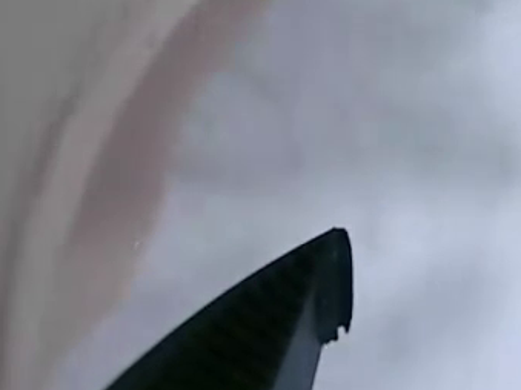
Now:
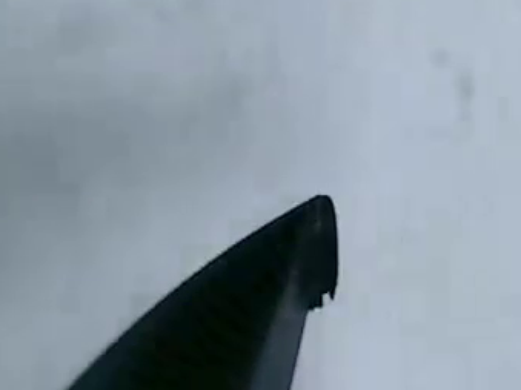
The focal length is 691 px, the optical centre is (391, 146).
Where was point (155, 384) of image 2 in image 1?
on the gripper
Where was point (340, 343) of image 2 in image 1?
out of view
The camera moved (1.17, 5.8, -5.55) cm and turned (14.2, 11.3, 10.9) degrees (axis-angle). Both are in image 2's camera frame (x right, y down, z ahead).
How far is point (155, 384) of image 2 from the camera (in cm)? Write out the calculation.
Match in image 1: it moves with the camera, so can't triangulate
Depth ~ 8.8 cm
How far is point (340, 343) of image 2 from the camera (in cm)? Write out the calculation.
Match in image 1: out of view, so can't triangulate
Depth ~ 18.5 cm
